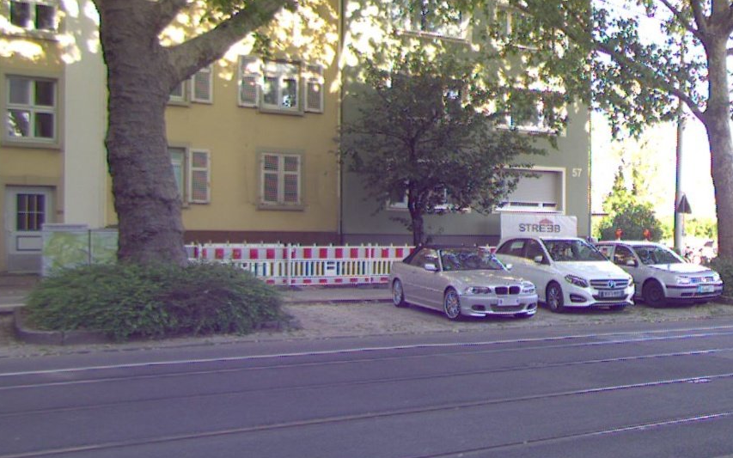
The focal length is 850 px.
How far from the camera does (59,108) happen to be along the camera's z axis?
25935 millimetres

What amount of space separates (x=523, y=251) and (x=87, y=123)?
45.1 ft

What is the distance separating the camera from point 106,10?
15.2 meters

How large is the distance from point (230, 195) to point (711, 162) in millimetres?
14688

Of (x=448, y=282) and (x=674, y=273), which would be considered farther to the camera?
(x=674, y=273)

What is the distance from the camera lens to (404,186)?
2970cm

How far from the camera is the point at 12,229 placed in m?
25.8

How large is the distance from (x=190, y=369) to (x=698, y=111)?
55.6 feet

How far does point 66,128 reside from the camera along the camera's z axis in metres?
26.0

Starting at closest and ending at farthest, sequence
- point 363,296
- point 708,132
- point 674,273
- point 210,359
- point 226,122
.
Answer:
1. point 210,359
2. point 674,273
3. point 363,296
4. point 708,132
5. point 226,122

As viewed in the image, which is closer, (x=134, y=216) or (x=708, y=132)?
(x=134, y=216)

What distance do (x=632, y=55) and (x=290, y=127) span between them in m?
12.4

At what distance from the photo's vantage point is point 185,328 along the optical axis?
13.9 m

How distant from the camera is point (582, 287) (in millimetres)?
16846

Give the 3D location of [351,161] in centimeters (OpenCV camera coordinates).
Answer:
(-35, -198, 2637)

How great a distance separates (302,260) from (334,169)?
7345mm

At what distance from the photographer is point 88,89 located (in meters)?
26.2

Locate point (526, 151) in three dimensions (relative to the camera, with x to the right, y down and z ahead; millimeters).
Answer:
(5893, -2765, 30893)

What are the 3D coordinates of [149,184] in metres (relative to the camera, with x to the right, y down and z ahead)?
(-3.47, -0.71, 15.12)

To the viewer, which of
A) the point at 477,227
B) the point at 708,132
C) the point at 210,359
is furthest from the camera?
the point at 477,227

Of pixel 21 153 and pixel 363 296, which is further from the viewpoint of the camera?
pixel 21 153

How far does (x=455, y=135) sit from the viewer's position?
959 inches

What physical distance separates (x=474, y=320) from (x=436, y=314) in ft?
2.87
